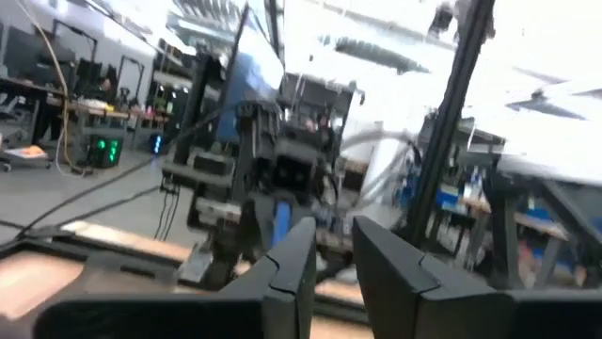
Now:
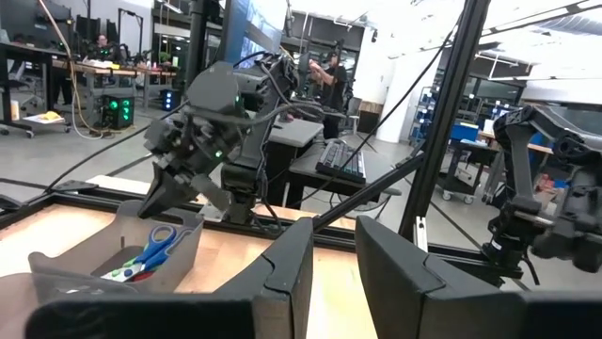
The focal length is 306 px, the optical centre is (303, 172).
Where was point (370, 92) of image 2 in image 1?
[355, 152]
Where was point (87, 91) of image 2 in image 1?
[76, 129]
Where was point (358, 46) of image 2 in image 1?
[347, 108]
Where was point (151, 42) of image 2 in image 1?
[149, 89]
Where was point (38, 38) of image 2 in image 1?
[37, 76]
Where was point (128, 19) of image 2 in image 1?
[130, 66]
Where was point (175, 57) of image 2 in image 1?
[170, 104]
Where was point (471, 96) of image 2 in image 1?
[451, 163]
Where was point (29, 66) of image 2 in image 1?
[22, 101]
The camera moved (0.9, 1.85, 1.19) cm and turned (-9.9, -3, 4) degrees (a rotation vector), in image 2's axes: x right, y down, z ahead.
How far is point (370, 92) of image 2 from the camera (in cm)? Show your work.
Same point in image 1: (355, 152)
Lens distortion: small
Without the rotation = (355, 152) rotated by (9.9, 3, -4) degrees = (370, 93)
Parallax in y = 93 - 92 = 1 px, too small to triangulate
Depth ≈ 537.1 cm
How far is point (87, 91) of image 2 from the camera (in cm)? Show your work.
Same point in image 1: (76, 129)
Lens distortion: small
Without the rotation = (76, 129) rotated by (9.9, 3, -4) degrees = (88, 92)
Parallax in x = 88 - 87 = 1 px, too small to triangulate
Depth ≈ 387.6 cm
